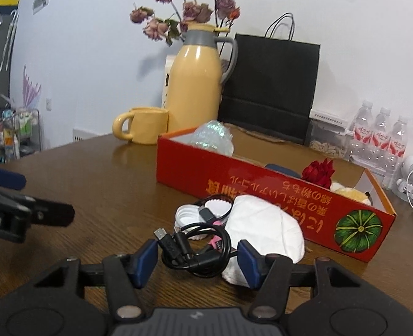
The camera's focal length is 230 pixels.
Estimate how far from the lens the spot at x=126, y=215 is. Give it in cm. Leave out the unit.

25.2

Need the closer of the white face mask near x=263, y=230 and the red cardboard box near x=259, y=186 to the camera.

white face mask

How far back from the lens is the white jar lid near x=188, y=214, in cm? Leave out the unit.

23.9

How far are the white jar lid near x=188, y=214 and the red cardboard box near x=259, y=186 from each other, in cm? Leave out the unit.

9.0

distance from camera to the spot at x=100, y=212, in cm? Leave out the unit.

24.8

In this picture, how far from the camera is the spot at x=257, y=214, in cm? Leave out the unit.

23.0

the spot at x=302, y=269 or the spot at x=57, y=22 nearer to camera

spot at x=302, y=269

